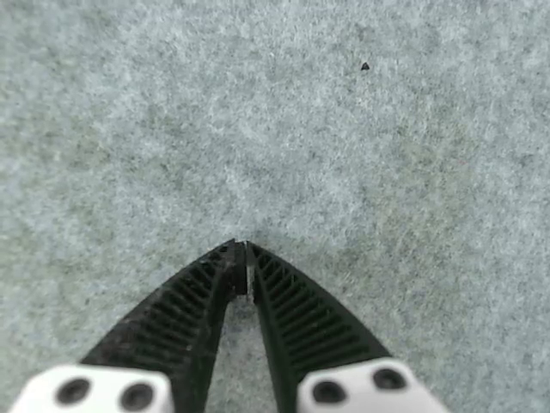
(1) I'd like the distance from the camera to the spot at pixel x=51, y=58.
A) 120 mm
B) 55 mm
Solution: A) 120 mm
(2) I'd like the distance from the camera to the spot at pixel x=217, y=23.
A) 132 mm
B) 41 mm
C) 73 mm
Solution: A) 132 mm
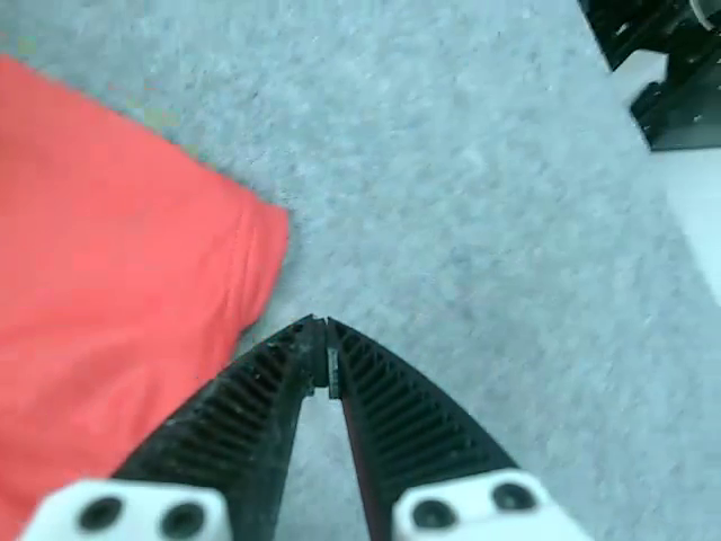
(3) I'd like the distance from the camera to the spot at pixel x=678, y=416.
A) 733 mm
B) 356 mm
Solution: B) 356 mm
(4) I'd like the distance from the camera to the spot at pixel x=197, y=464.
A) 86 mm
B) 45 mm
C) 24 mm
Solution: A) 86 mm
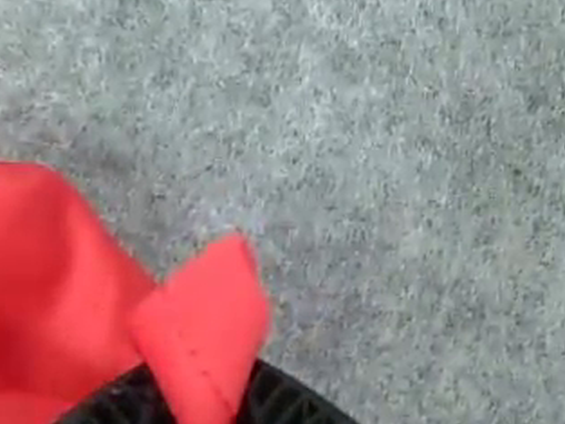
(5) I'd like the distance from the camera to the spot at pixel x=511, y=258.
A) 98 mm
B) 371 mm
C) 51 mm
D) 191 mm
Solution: D) 191 mm
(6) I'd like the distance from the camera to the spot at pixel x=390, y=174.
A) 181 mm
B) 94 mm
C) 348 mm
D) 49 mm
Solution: A) 181 mm
